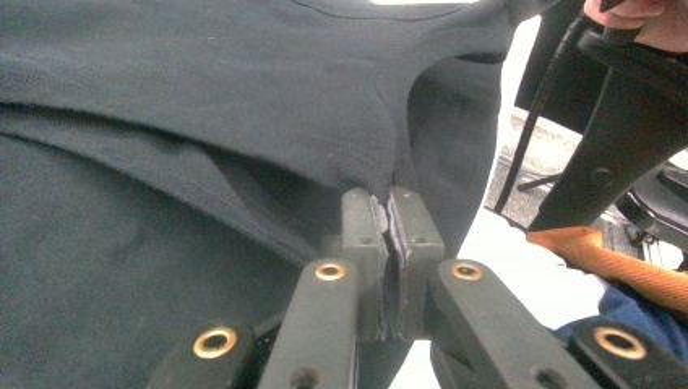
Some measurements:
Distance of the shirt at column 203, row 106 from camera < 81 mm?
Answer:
No.
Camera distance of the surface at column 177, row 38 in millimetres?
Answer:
237 mm.
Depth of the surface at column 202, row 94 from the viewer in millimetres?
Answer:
202 mm.
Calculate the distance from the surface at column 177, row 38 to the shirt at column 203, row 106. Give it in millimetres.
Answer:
79 mm.
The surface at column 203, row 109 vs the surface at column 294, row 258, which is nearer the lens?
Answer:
The surface at column 294, row 258.
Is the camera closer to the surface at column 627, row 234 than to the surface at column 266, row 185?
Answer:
No.
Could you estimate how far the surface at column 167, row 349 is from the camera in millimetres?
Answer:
129 mm.
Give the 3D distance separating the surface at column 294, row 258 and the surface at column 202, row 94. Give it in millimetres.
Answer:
117 mm.
